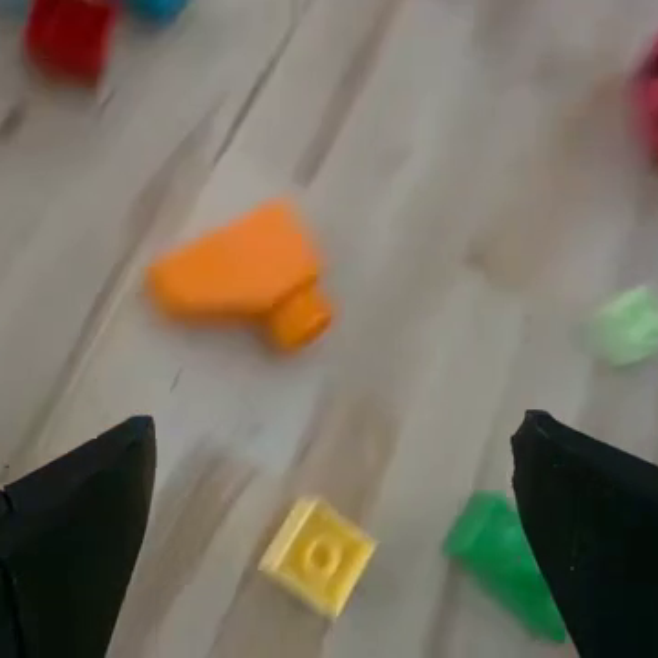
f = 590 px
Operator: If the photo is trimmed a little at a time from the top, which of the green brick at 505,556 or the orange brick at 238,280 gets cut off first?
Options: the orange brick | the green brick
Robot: the orange brick
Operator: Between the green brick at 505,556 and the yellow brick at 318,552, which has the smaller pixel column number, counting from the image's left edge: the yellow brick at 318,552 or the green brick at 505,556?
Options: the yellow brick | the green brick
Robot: the yellow brick
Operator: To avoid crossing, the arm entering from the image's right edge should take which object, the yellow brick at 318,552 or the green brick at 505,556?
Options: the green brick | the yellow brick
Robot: the green brick
